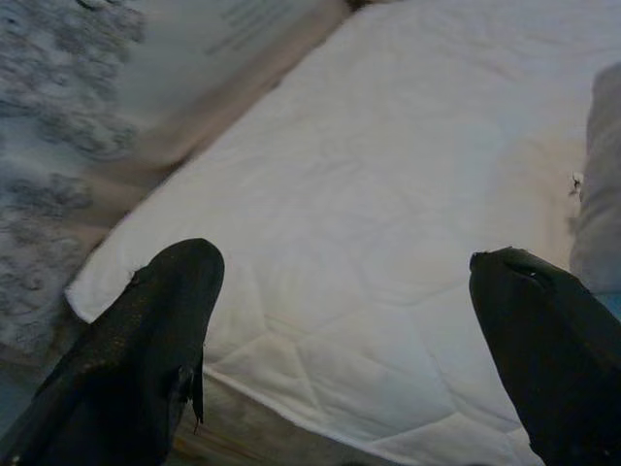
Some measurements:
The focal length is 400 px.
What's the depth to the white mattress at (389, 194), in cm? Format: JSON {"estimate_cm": 46}
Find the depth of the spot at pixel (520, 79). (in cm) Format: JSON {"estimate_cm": 58}
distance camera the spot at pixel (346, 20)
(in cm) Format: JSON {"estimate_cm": 102}
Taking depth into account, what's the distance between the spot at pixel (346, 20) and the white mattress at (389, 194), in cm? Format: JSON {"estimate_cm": 76}
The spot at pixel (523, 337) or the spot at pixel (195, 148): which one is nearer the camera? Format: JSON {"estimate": "spot at pixel (523, 337)"}
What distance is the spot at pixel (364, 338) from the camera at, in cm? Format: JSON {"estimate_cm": 35}
